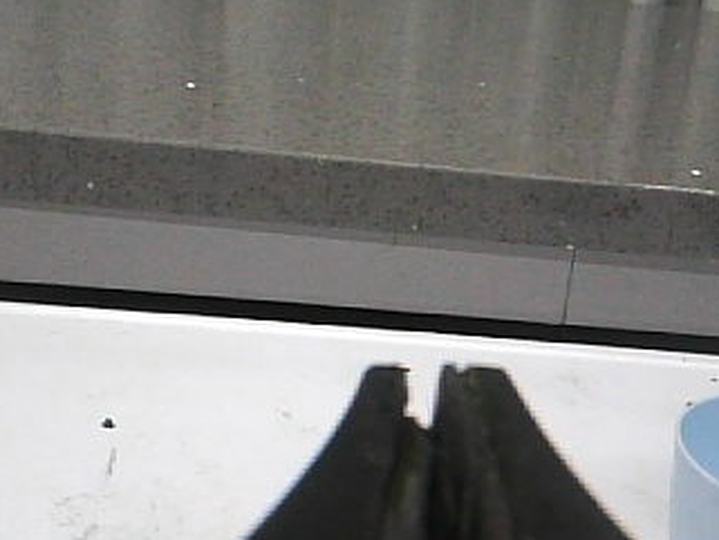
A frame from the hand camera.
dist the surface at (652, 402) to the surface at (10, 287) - 34.7 cm.
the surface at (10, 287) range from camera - 61.5 cm.
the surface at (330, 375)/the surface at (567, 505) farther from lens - The surface at (330, 375).
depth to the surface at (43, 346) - 56.3 cm.
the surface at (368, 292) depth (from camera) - 60.7 cm.
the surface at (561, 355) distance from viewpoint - 59.5 cm.
